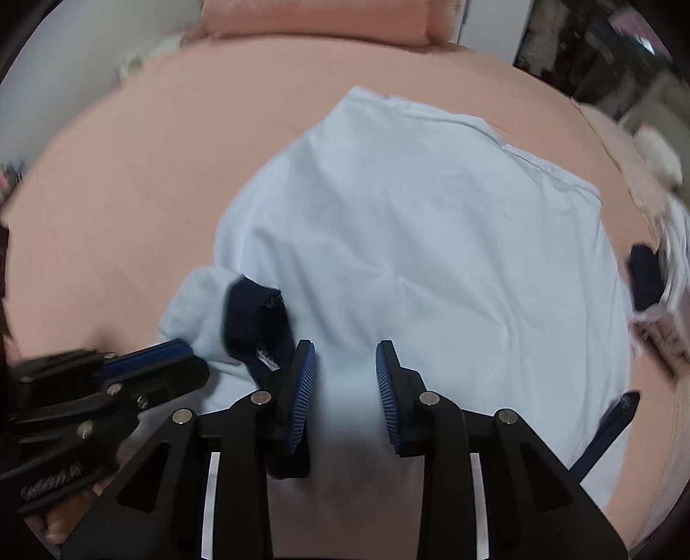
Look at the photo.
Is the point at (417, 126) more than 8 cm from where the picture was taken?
yes

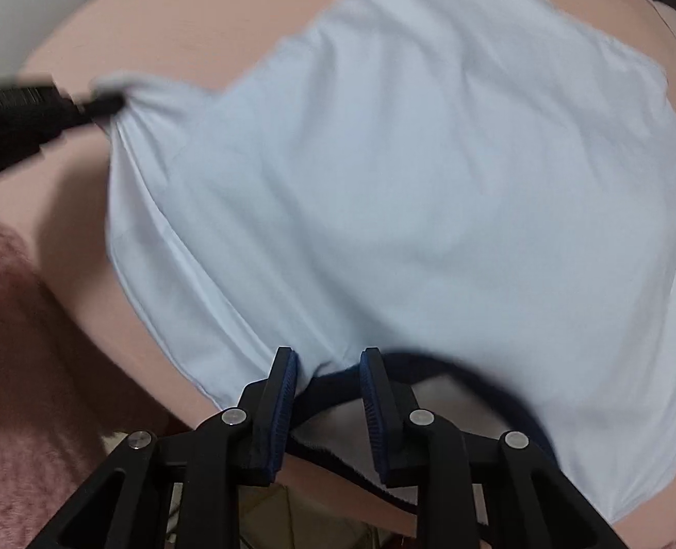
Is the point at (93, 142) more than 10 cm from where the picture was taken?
yes

